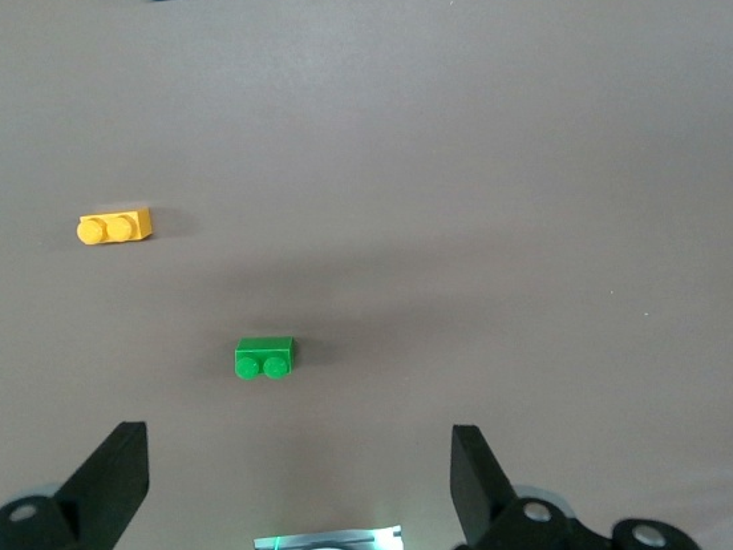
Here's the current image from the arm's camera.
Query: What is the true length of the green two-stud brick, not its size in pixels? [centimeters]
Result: Approx. 6.3 cm
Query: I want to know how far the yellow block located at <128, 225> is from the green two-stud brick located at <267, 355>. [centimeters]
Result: Approx. 20.6 cm
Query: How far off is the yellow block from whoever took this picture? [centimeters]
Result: Approx. 53.8 cm
